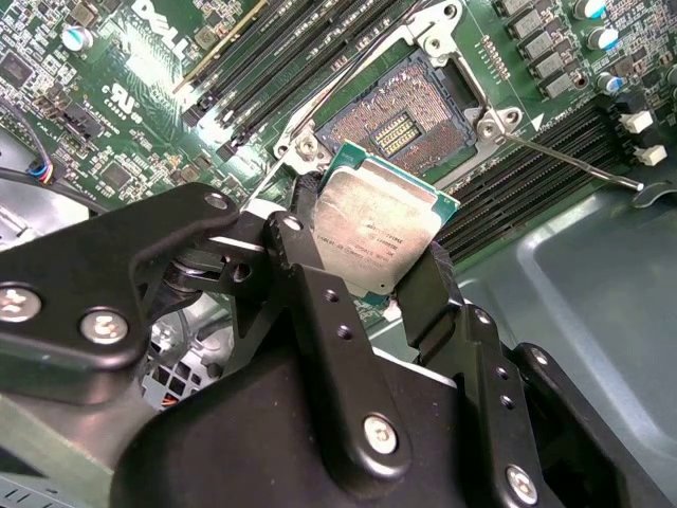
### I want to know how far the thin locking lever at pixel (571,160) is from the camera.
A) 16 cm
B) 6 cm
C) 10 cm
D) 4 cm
A

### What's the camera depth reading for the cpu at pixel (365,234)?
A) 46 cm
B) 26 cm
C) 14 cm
C

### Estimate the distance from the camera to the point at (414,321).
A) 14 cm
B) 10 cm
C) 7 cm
A

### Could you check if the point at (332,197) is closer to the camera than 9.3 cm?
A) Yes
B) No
B

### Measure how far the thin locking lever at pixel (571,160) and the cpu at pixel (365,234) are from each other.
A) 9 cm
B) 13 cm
A

